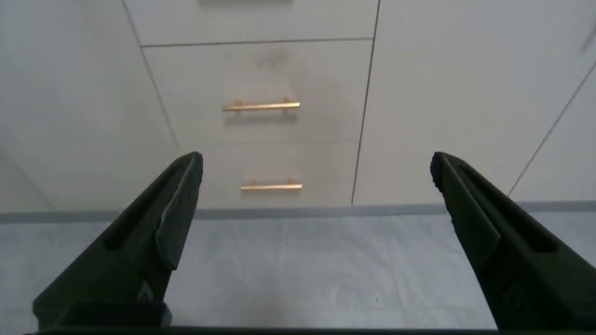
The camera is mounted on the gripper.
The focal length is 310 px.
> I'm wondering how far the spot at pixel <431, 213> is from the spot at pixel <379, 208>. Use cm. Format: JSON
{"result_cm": 15.8}
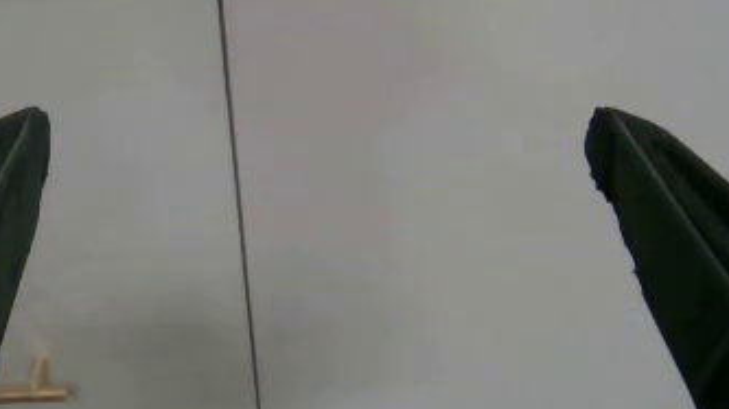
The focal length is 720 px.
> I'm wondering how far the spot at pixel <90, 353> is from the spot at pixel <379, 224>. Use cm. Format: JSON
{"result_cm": 23.9}
